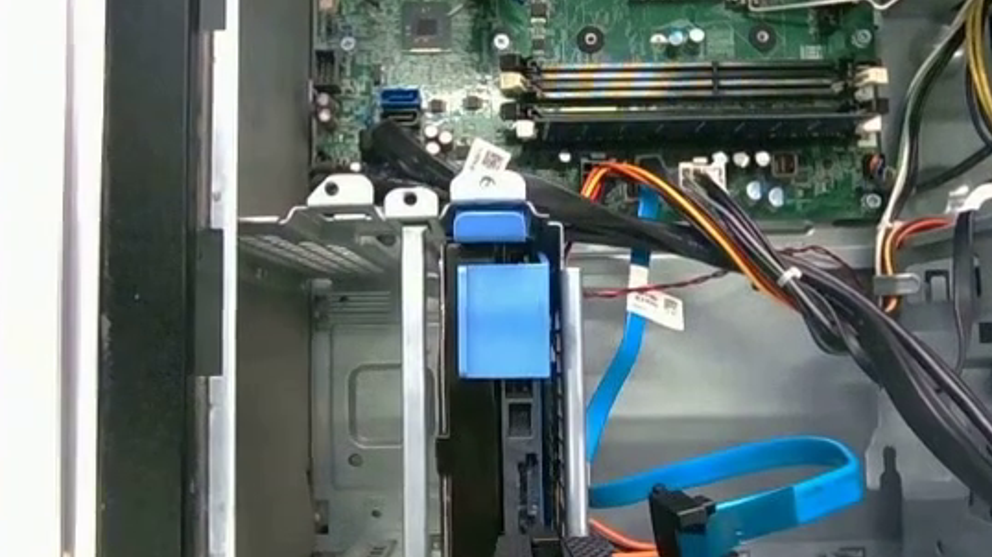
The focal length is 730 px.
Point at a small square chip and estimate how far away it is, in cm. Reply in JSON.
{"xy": [425, 17], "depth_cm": 31.6}
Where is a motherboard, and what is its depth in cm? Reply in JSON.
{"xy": [535, 2], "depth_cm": 31.7}
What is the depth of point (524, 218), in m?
0.169
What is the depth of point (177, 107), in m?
0.154
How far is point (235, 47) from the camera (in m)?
0.162
